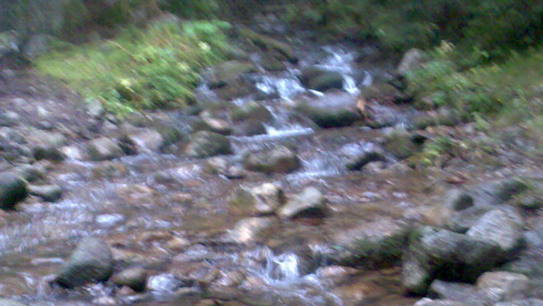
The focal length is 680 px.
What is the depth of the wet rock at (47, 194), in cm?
729.7
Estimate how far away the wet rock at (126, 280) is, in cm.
524.2
